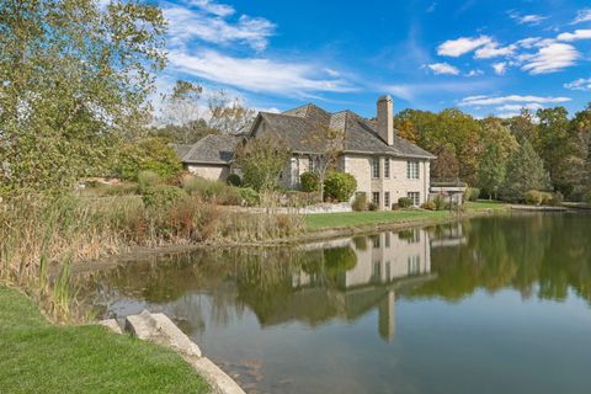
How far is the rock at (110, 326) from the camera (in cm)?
659.4
